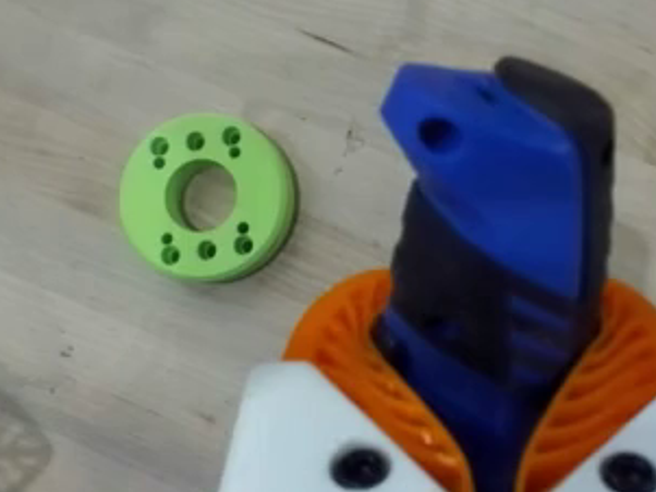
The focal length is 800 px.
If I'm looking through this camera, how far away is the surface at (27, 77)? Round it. 49 cm
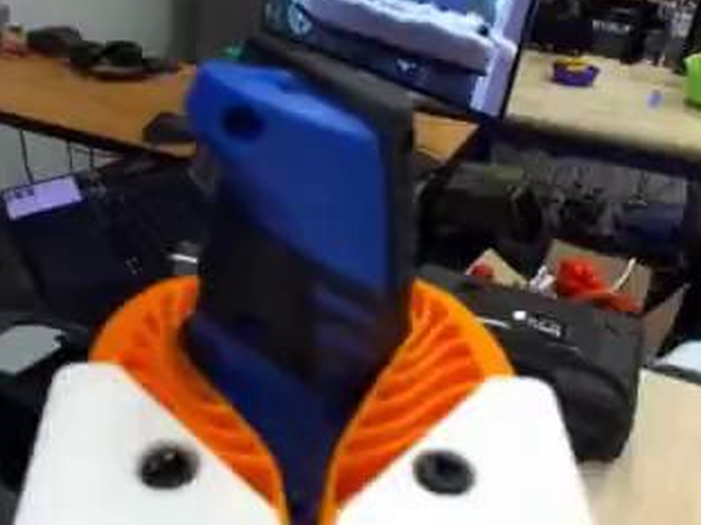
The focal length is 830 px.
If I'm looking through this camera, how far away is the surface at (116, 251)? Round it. 99 cm
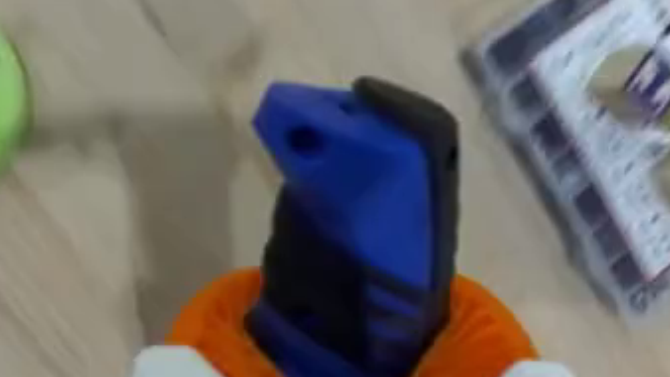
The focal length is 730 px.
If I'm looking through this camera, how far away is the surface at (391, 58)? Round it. 39 cm
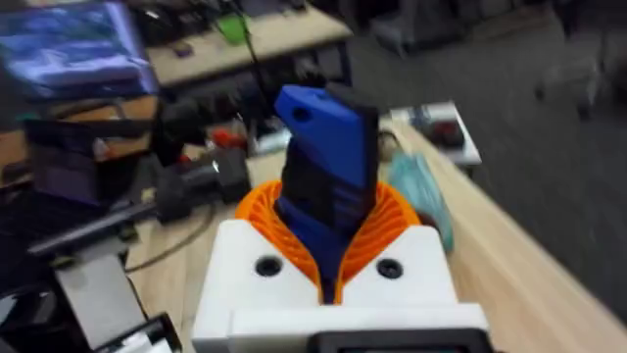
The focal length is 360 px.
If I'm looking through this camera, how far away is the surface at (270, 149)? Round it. 118 cm
